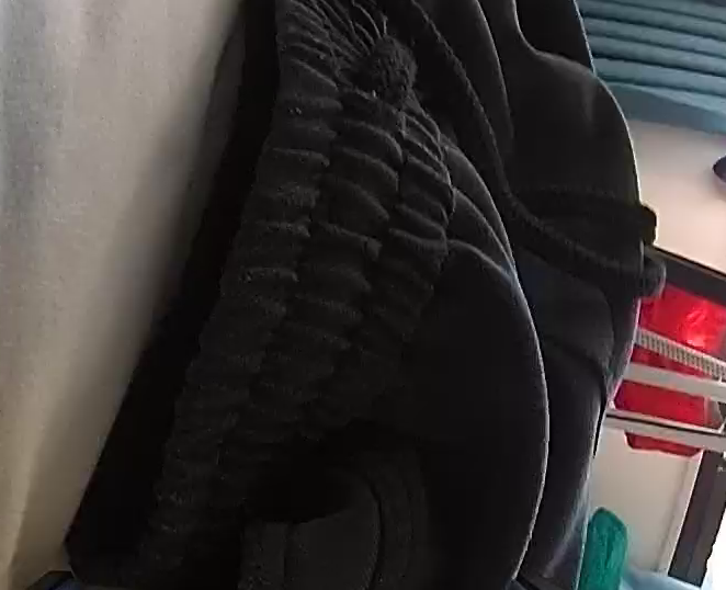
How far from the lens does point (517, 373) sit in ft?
0.604

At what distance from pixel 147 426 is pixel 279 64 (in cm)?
8.2

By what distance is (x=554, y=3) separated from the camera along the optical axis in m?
0.328

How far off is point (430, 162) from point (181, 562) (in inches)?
4.07

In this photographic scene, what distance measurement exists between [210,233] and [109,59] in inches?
1.73

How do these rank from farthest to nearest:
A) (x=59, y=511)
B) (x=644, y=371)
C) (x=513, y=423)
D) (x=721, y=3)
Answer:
1. (x=721, y=3)
2. (x=644, y=371)
3. (x=513, y=423)
4. (x=59, y=511)

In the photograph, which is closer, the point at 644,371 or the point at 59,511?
the point at 59,511

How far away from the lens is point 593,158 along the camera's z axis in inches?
11.26

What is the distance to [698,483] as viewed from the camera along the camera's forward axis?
192.0cm

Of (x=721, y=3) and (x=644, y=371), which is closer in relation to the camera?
(x=644, y=371)

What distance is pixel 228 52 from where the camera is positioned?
17.7 centimetres

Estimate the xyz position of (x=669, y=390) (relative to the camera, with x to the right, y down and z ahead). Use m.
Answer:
(0.596, 0.173, 1.505)

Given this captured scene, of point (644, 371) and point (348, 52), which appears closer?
point (348, 52)

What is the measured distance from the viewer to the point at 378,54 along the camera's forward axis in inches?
7.44

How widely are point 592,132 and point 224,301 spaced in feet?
0.597

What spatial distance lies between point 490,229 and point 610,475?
1.906 metres

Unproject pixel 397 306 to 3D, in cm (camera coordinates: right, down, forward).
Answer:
(0.7, 0.2, 17.7)

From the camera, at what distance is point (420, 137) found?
0.616 ft

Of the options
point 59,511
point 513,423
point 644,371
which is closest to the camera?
point 59,511

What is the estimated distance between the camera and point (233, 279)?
157mm

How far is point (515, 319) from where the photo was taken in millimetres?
185

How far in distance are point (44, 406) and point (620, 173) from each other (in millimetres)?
224

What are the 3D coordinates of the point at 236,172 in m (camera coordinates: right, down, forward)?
(-0.027, -0.026, 0.173)
